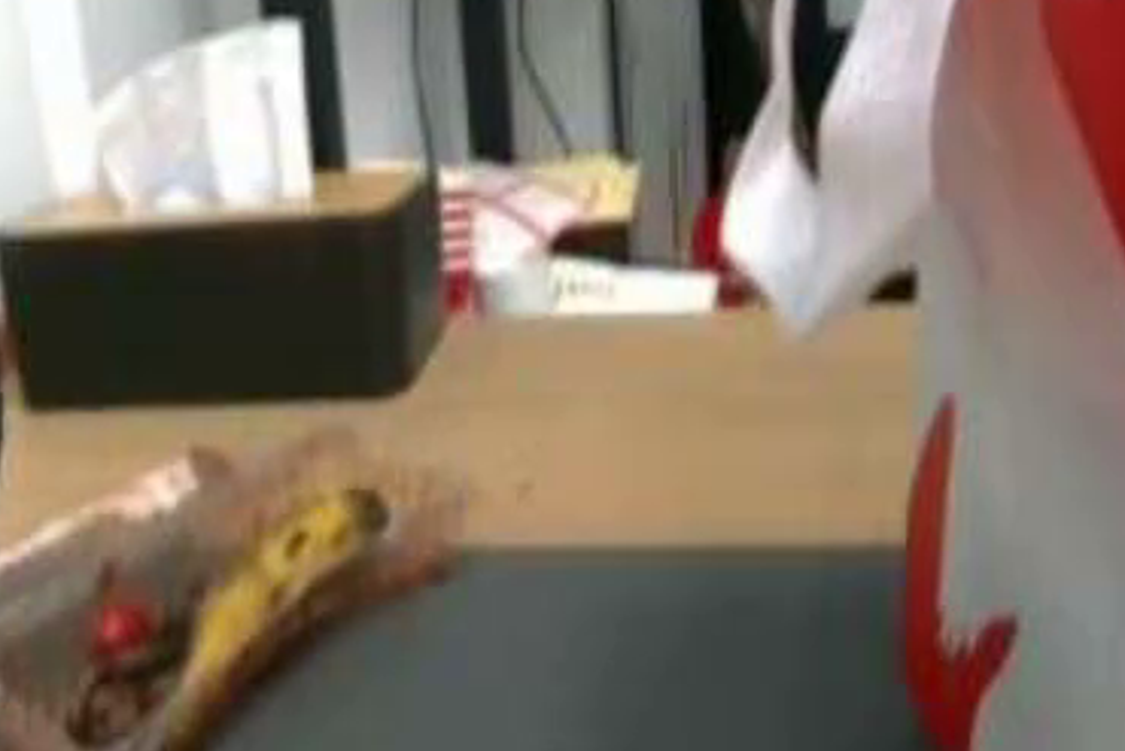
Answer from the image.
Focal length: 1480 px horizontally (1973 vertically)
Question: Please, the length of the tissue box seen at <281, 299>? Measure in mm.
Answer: 235

